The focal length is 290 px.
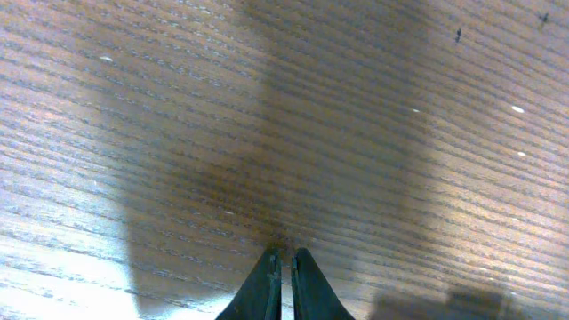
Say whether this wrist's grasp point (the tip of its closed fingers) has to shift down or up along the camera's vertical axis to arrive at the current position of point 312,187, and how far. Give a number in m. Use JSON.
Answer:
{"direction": "up", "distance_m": 0.025}

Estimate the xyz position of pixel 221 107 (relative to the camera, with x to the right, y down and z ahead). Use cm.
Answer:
(-2.0, -1.7, 9.1)

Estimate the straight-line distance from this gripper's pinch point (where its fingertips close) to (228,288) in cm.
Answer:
2.1

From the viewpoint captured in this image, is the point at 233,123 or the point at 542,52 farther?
the point at 542,52

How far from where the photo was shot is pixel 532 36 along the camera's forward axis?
110mm

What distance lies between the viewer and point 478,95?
108mm

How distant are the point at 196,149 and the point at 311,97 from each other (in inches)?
1.61

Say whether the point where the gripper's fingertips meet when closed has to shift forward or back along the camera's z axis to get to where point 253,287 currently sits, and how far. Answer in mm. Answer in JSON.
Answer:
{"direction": "back", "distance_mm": 29}

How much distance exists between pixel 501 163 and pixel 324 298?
3.83 inches

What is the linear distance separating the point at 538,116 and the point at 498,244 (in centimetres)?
5.4

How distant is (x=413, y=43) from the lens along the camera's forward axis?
0.101 m

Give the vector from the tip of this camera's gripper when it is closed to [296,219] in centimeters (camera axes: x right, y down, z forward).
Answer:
(0.4, -1.4, 0.4)

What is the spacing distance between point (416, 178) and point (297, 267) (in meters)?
0.057

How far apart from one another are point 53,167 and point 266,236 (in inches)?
2.64

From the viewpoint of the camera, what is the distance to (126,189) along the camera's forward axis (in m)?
0.088

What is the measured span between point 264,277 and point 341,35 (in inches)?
3.09

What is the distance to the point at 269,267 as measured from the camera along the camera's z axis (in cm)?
7.7

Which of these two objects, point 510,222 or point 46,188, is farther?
point 510,222

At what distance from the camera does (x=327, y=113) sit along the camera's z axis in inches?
3.83

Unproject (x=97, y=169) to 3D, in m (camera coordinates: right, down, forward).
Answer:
(-0.056, 0.003, 0.085)

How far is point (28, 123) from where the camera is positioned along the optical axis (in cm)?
8.1

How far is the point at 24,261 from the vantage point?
8.4cm

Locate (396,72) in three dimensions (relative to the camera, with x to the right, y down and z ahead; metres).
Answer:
(0.038, -0.031, 0.101)

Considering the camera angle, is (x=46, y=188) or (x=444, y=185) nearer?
(x=46, y=188)

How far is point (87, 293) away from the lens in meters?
0.088
